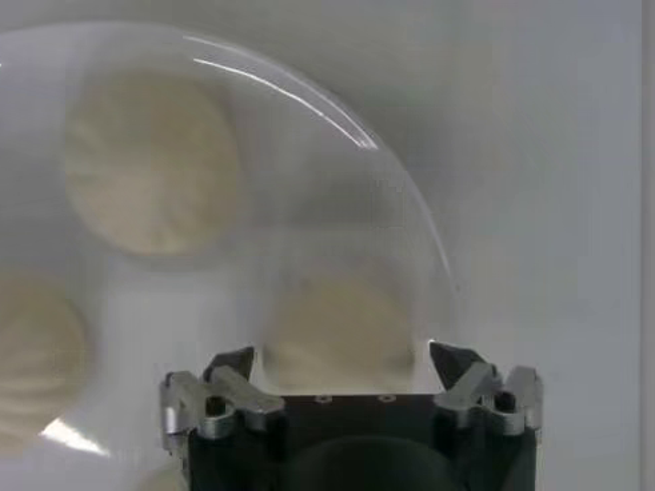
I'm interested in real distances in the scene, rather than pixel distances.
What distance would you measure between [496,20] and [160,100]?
212 mm

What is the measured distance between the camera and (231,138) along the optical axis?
0.217 m

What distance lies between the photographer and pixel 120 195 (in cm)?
20.2

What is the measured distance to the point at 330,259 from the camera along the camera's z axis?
239 millimetres

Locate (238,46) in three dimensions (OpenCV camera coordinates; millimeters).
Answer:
(-48, -106, 234)

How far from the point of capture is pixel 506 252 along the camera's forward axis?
0.278m

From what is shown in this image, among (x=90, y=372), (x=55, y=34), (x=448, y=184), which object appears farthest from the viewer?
(x=448, y=184)

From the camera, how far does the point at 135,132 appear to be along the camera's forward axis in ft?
0.656

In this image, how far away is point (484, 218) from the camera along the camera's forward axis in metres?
0.274

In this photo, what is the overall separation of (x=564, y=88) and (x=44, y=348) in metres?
0.336

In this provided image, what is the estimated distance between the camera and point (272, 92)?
0.223 meters

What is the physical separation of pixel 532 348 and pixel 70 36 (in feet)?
1.002

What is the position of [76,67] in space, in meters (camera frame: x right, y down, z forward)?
(-0.112, -0.079, 0.194)

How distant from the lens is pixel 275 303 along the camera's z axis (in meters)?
0.233

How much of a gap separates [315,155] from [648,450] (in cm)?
31.2

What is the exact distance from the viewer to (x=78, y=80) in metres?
0.196

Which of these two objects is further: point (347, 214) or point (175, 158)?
point (347, 214)

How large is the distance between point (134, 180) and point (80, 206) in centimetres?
2.7

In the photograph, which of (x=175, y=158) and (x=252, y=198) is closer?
(x=175, y=158)

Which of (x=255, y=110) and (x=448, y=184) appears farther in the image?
(x=448, y=184)

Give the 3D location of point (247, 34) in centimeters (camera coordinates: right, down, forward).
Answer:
(-4.3, -11.3, 23.6)

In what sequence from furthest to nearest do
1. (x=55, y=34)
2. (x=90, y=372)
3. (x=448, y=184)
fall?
(x=448, y=184) > (x=90, y=372) > (x=55, y=34)

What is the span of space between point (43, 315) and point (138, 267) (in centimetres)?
4.6
